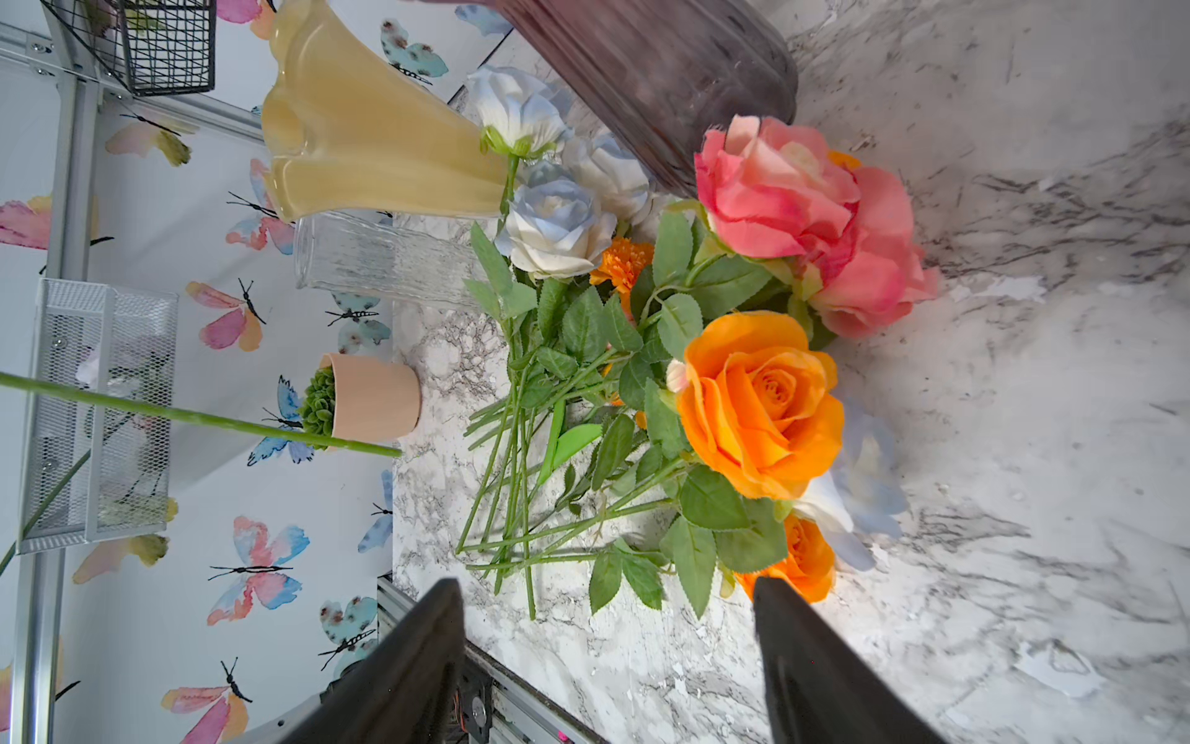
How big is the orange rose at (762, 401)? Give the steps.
Physical size ≈ 6.8 cm
Endpoints: (702, 458), (816, 352)
Size in pixels = √((816 − 702)² + (458 − 352)²) = 156 px
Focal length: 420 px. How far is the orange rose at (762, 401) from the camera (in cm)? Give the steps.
Depth = focal length × physical size / size in pixels = 420 × 6.8 / 156 = 18.3 cm
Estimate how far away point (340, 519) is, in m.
0.75
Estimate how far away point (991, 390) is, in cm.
19.5
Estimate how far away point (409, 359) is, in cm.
70.5
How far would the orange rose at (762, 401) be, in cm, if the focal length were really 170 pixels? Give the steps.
Depth = focal length × physical size / size in pixels = 170 × 6.8 / 156 = 7.4 cm
